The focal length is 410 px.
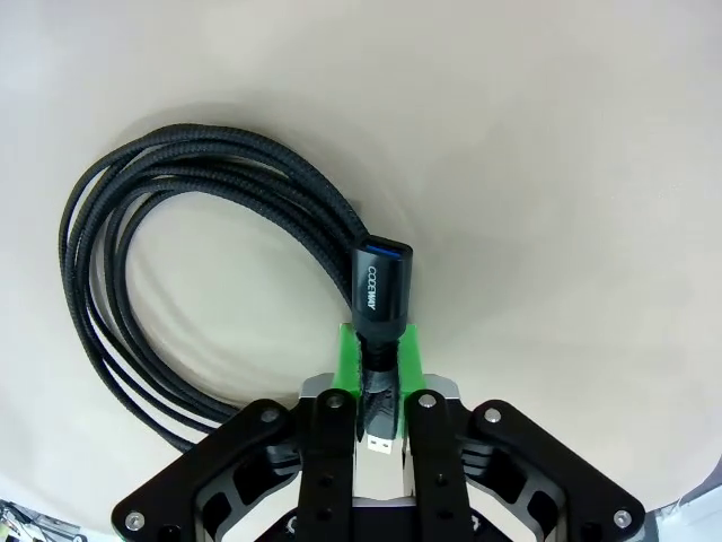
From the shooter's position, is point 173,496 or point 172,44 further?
point 172,44

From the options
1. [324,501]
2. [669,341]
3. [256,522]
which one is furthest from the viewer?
[256,522]

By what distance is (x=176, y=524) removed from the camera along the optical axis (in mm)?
69

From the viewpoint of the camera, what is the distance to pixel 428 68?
0.11 metres

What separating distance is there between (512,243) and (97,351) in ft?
0.63

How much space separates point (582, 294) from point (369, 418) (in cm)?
9.4

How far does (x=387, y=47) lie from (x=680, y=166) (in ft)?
0.36

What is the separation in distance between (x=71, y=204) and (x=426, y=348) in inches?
6.25

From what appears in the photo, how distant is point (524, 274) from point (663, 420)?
139 mm

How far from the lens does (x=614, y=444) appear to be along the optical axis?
18.4 centimetres

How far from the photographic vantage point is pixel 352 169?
12.8 centimetres

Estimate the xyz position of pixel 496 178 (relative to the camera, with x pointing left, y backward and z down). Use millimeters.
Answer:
(-43, -124, -33)

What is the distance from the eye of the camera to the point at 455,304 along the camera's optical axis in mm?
149

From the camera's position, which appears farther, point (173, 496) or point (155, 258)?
point (155, 258)

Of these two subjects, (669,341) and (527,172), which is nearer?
(527,172)

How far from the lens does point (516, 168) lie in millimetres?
121

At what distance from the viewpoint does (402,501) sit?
80 millimetres

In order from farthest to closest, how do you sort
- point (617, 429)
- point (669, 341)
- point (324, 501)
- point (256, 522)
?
point (256, 522), point (617, 429), point (669, 341), point (324, 501)

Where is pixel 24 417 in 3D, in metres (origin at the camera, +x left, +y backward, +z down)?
(0.305, -0.260, 0.123)

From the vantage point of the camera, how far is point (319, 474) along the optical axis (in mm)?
84

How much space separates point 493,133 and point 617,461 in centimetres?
20.3

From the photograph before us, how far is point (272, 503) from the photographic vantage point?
0.793 feet

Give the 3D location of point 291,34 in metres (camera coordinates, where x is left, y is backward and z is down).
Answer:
(0.022, -0.107, -0.075)
